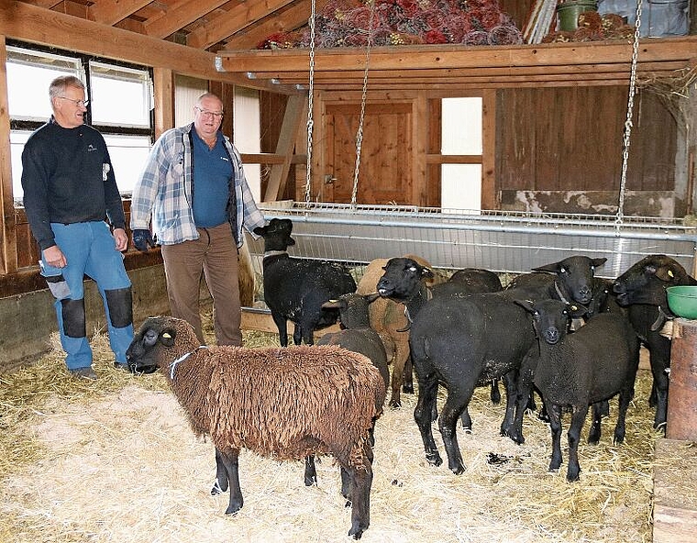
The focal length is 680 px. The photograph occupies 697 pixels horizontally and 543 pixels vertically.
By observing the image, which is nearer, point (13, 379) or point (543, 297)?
point (543, 297)

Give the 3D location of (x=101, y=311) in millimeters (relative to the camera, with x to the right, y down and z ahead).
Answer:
(-2720, 439, 7488)

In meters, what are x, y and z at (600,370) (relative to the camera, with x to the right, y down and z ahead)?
(1.67, 0.65, 4.52)

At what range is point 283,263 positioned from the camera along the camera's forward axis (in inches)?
262

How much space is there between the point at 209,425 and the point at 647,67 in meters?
7.09

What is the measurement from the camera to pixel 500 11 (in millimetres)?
9344

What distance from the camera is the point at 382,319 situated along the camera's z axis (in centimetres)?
570

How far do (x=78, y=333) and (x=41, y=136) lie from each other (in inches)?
67.5

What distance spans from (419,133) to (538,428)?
741 cm

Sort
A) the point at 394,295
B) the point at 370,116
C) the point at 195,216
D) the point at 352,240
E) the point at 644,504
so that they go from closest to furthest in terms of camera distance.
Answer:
the point at 644,504, the point at 394,295, the point at 195,216, the point at 352,240, the point at 370,116

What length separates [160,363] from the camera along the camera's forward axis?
393 centimetres

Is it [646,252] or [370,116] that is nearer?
[646,252]

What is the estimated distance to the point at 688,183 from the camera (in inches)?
318

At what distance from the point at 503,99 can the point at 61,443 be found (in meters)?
9.15

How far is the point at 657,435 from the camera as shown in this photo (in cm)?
511

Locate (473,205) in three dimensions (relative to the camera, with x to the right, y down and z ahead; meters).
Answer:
(2.18, -1.16, 11.88)

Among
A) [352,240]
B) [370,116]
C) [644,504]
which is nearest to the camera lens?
[644,504]

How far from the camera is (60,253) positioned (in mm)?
5656

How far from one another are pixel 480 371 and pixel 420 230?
96.8 inches

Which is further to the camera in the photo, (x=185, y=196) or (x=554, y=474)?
(x=185, y=196)

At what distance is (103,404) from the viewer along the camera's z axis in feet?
18.6

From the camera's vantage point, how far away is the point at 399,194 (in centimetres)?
1212

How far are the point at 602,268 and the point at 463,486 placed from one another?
2841 millimetres
